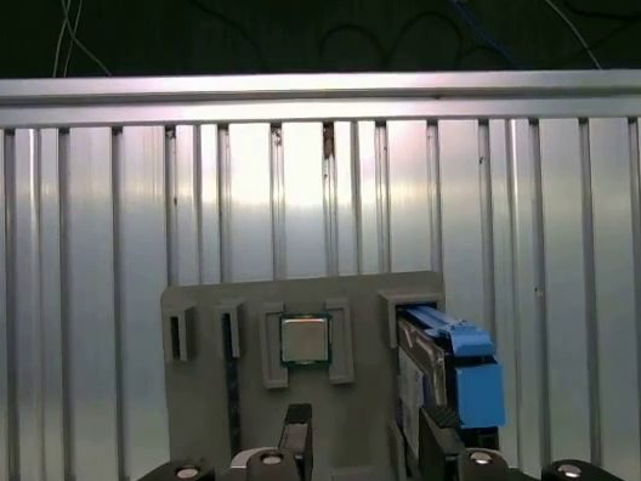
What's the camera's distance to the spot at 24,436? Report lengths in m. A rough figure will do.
0.36m or so.
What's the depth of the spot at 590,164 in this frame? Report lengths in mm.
About 367mm.
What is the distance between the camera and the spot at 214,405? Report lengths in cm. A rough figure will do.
I'd say 35cm.
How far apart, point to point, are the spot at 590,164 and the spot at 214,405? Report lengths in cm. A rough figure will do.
Approximately 34cm.
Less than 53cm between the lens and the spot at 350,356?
yes
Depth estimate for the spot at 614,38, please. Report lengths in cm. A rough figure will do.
It's about 122cm away.
